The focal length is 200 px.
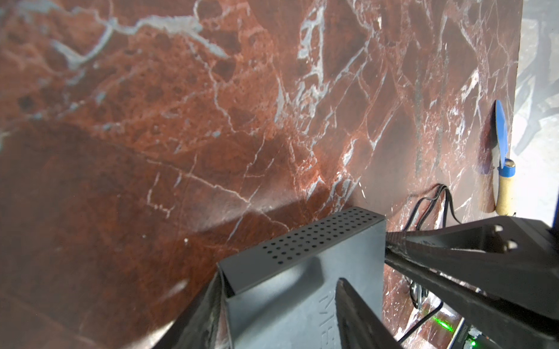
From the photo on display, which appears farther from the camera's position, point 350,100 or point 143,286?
point 350,100

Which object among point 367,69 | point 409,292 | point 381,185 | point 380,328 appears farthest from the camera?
point 409,292

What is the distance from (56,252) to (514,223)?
224 mm

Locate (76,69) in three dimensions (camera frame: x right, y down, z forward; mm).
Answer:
(-63, -30, 62)

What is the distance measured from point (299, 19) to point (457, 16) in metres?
0.191

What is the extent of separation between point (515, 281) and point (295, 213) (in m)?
0.105

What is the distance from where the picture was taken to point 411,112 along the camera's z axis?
17.0 centimetres

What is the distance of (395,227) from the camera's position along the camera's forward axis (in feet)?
0.601

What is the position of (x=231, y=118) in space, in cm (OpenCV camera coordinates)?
(-2.1, -2.3, 9.0)

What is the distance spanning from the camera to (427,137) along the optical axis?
19.2 cm

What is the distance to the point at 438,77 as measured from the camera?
0.612ft

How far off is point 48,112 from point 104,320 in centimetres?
7.0

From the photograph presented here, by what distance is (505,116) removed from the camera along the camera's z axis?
12.63 inches

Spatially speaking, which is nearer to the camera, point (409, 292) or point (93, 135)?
point (93, 135)

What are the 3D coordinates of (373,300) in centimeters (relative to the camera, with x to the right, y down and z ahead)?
(6.0, 7.5, 12.8)

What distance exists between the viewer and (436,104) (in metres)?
0.192

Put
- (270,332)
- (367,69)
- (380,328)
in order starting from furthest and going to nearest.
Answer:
1. (367,69)
2. (270,332)
3. (380,328)

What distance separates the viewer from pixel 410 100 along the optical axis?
16.6 cm

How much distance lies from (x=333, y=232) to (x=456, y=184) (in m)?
0.236

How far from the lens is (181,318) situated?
0.229 feet

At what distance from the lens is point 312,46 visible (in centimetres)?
10.7

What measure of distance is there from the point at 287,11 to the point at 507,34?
36.3cm
